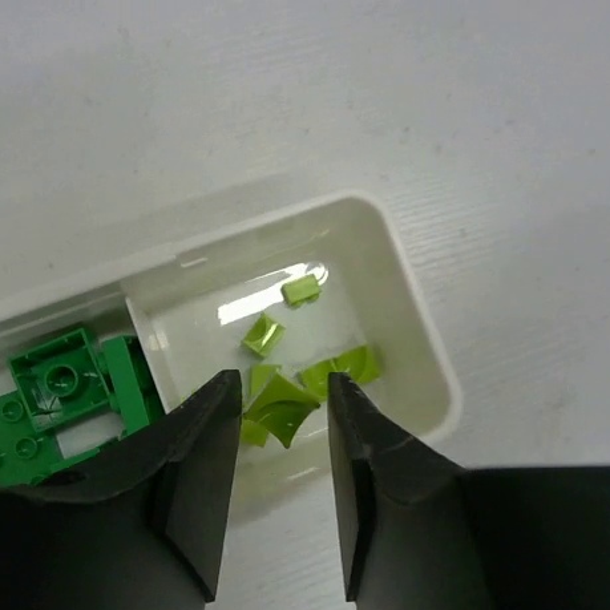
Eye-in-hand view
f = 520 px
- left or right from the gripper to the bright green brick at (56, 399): left
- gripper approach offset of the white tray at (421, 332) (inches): 1.5
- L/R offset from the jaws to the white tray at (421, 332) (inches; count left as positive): -1.8
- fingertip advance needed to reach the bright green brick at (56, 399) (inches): 1.0
